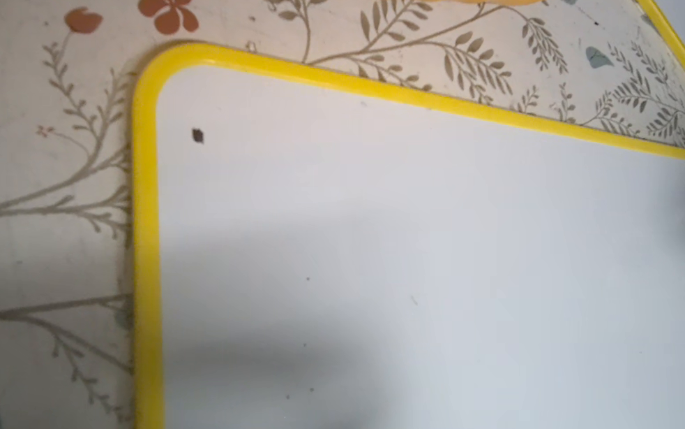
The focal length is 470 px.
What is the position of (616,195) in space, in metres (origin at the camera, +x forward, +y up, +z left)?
(0.223, 0.007, -0.125)

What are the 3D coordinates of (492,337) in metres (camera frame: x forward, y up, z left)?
(0.159, -0.039, -0.050)

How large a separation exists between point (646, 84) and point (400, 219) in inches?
7.86

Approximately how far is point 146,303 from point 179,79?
57 millimetres

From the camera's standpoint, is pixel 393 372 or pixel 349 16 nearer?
pixel 393 372

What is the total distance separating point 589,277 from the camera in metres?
0.196

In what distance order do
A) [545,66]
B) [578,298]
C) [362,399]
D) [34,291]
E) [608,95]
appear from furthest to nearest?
[608,95] → [545,66] → [578,298] → [362,399] → [34,291]

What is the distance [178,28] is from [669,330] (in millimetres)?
232

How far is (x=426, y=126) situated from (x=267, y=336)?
0.301 feet

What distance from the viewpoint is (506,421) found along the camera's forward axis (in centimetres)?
15.2

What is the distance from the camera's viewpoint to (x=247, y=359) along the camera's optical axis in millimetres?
114

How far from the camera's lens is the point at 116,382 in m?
0.098

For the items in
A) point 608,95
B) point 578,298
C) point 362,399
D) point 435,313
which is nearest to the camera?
point 362,399

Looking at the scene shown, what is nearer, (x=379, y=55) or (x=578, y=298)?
(x=379, y=55)

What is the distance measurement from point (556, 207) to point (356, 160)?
0.096 metres

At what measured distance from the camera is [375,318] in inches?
5.40

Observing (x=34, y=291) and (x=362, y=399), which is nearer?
(x=34, y=291)

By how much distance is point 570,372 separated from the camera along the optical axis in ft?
0.573

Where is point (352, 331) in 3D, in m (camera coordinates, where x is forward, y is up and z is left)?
(0.132, -0.031, -0.003)

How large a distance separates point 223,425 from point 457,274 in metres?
0.089

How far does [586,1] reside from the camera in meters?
0.258

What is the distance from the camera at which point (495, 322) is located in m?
0.162

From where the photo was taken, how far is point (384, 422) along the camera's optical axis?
129 mm
